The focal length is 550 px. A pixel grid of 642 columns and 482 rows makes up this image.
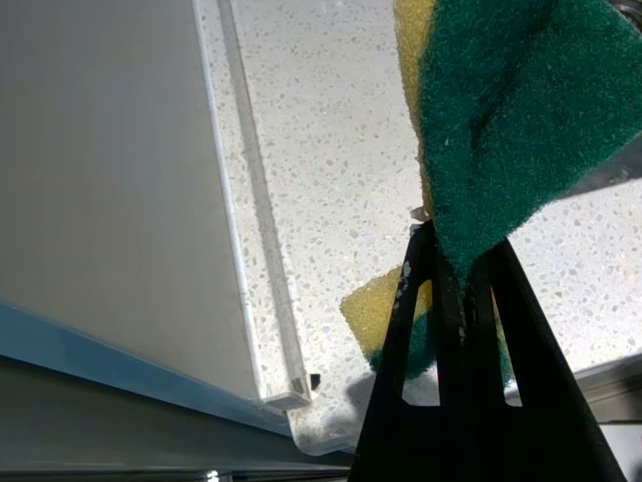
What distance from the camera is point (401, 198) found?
344 mm

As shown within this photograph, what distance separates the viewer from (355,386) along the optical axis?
289mm

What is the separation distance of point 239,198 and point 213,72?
87 millimetres

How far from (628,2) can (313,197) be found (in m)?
0.537

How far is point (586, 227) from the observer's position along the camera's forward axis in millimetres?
309

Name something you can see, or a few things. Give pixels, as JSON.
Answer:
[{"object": "green-and-yellow sponge", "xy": [534, 100]}]

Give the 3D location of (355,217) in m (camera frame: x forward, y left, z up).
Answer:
(0.342, -0.022, 0.014)

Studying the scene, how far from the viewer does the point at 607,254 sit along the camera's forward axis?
0.973 ft

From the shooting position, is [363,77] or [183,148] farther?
[363,77]

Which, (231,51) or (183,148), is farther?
(231,51)

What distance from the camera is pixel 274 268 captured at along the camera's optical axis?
310 mm

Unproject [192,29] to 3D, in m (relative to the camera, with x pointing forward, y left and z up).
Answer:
(0.343, 0.073, 0.123)

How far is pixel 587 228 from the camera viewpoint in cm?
30.8

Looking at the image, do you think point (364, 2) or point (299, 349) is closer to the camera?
point (299, 349)

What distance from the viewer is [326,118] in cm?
37.5

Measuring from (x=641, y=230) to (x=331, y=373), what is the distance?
0.652 ft

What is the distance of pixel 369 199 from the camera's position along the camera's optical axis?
34.6 cm

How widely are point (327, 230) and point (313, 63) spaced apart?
0.131 meters
